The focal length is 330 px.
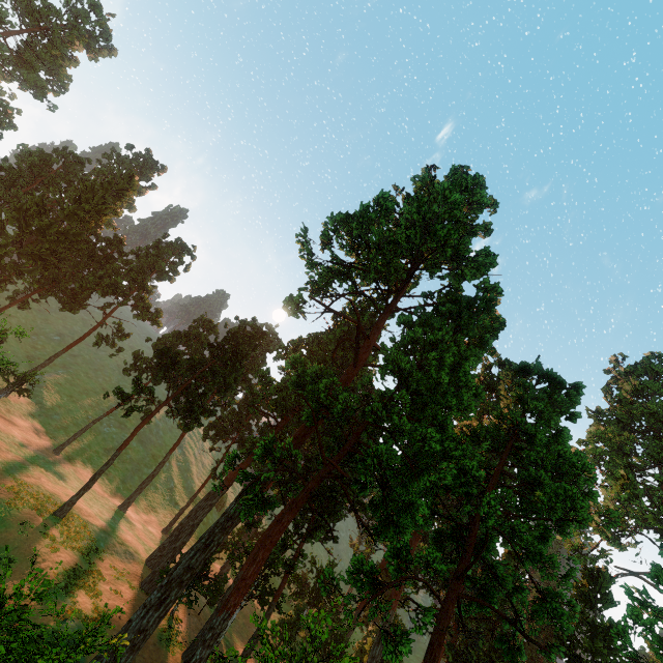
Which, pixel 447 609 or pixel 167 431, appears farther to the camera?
pixel 167 431

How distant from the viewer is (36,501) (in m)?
26.4

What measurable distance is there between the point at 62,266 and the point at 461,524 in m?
54.4

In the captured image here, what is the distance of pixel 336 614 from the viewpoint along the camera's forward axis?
131 feet

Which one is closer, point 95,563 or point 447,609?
point 447,609

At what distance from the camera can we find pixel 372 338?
2888 cm

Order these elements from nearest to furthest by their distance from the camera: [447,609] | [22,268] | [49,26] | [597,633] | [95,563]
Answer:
[447,609]
[95,563]
[597,633]
[22,268]
[49,26]

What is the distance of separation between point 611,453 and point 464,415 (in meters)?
42.9

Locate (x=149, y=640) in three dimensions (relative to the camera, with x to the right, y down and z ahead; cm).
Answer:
(-1259, 2141, 2295)

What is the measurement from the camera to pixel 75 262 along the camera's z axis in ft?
150

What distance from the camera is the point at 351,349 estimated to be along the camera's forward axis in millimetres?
38812

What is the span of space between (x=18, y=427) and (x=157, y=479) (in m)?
22.7

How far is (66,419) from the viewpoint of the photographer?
156 ft

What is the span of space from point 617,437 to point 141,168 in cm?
8711

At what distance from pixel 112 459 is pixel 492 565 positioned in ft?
99.3

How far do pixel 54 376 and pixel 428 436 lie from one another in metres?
63.3

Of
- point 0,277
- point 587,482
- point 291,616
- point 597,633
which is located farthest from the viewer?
point 0,277

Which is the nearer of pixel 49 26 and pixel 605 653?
pixel 605 653

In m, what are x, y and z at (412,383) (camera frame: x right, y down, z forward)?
(4.52, 2.90, 18.41)

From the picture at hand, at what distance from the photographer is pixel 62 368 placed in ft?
197

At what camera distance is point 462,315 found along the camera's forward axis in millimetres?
22203

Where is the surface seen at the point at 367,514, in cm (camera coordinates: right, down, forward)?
(385, 1970, 3572)

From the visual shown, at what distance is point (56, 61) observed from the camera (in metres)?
62.7
